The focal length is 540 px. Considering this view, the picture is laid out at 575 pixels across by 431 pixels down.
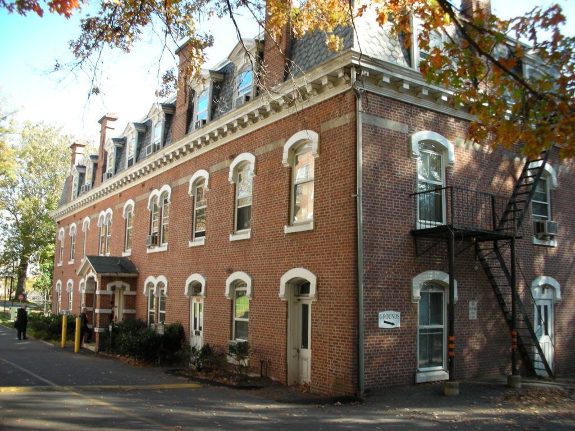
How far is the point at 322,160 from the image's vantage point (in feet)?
43.2

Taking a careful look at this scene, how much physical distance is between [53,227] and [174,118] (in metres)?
32.4

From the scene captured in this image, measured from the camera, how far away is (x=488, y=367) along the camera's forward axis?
13906 mm

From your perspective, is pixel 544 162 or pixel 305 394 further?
pixel 544 162

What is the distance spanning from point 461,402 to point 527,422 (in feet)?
5.38

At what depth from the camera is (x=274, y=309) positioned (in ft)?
46.7

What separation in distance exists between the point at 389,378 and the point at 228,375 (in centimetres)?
527

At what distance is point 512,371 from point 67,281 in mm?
26979

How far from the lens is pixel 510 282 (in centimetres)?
1374

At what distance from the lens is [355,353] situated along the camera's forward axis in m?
11.6

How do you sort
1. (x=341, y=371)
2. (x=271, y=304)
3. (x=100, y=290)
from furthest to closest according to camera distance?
(x=100, y=290), (x=271, y=304), (x=341, y=371)

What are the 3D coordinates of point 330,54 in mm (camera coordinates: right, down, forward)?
(1043, -3919, 13094)

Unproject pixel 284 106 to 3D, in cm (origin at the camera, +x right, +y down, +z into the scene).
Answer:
(-7, -293, 1446)

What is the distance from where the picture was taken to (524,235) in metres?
15.3

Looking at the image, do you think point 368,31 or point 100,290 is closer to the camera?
point 368,31

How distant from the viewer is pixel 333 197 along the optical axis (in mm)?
12648

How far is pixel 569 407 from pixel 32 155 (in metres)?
47.0

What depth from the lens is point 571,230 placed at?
16.7 m

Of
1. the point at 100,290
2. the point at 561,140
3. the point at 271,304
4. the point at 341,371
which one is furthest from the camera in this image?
the point at 100,290

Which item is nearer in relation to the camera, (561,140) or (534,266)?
(561,140)

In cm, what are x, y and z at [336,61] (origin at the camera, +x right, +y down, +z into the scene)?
(112, -351, 1230)

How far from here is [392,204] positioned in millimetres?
12648

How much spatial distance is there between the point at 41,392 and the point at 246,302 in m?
5.94
